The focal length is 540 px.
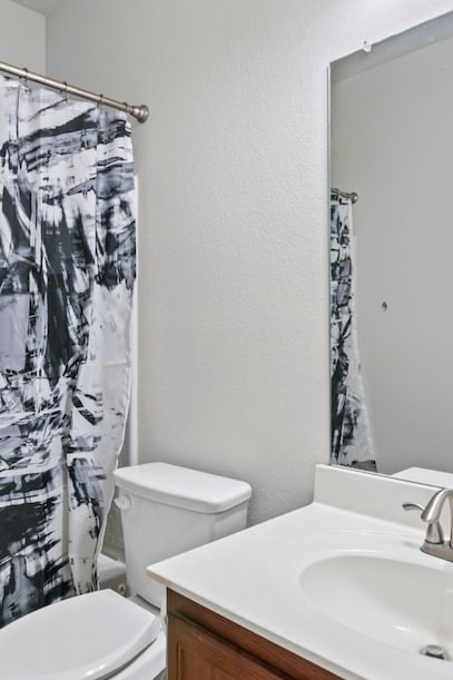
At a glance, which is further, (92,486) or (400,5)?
(92,486)

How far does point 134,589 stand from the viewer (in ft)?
5.15

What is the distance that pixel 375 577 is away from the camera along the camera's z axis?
3.31 ft

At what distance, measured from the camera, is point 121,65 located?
199 cm

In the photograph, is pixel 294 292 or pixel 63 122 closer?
pixel 294 292

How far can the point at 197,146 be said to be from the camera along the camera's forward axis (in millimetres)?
1698

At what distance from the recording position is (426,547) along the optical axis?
1001 mm

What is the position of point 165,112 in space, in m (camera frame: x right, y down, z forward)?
(-0.20, -0.74, 1.82)

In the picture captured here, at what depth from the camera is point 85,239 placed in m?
1.79

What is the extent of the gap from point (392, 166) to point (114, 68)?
1.25m

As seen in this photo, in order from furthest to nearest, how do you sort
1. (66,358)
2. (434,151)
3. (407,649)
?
1. (66,358)
2. (434,151)
3. (407,649)

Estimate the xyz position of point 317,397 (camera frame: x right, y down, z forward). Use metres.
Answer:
(0.23, 0.15, 1.37)

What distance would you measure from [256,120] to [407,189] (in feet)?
1.66

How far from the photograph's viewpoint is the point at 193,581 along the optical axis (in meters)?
0.90

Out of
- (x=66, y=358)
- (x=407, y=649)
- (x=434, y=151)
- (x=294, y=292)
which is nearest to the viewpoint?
(x=407, y=649)

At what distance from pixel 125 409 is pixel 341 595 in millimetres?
1030

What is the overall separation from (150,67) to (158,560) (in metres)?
1.58

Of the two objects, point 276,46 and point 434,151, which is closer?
point 434,151

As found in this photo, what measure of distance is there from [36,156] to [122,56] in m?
0.56

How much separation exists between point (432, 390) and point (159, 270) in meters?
0.99

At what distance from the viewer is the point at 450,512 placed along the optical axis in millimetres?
1024

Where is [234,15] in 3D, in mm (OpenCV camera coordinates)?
(24, -922, 1576)

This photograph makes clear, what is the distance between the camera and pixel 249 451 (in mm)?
1517
